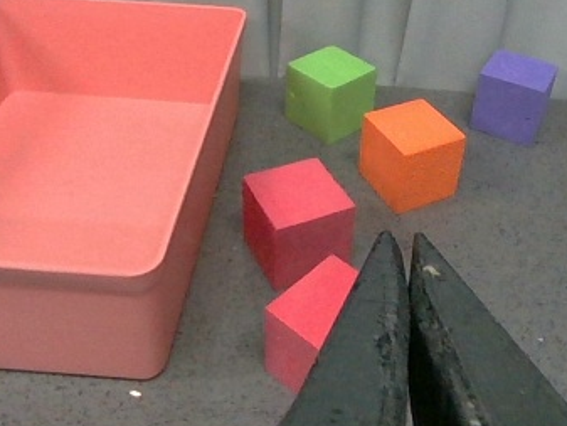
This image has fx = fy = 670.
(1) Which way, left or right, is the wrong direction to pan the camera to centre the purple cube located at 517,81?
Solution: left
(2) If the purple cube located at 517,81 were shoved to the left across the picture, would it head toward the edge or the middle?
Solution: the middle
